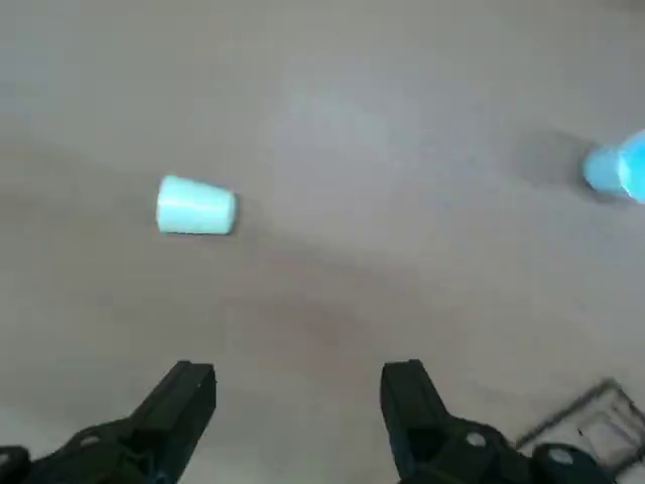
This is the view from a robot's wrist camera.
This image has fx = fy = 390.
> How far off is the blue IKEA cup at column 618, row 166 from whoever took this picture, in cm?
44.8 cm
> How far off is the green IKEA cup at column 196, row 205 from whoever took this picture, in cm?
48.2 cm
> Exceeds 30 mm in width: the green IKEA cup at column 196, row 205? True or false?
True
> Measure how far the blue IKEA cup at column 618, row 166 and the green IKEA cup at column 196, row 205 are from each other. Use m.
0.503 m
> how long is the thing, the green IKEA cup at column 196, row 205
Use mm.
97 mm
